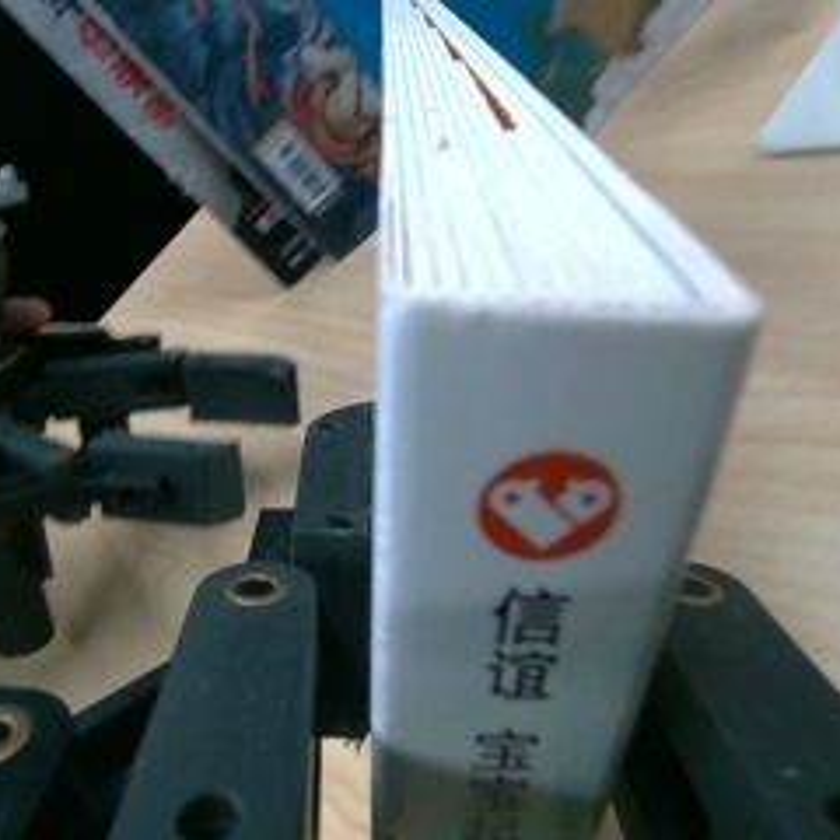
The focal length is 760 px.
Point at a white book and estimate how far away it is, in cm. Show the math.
Pixel: (572, 323)
Opposite edges: (376, 419), (725, 425)
Apparent size = sqrt((725 - 376)^2 + (425 - 419)^2) = 349 px
Actual size ≈ 2.0 cm
Depth = focal length * actual size / apparent size = 760 * 2.0 / 349 = 4.4 cm
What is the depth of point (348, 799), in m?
0.18
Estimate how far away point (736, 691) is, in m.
0.06
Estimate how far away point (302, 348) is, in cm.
33.8
